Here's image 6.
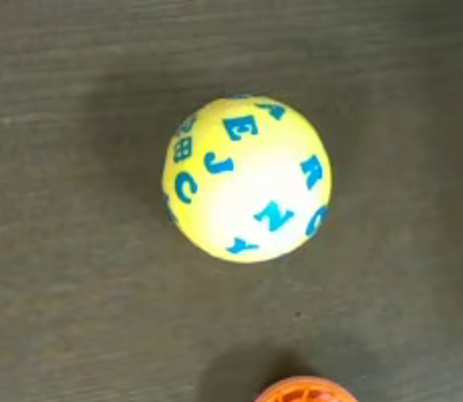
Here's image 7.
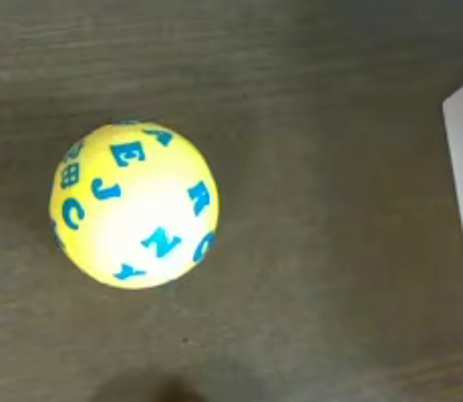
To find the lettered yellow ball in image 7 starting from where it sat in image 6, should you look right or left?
Left
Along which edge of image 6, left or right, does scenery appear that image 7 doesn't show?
Left
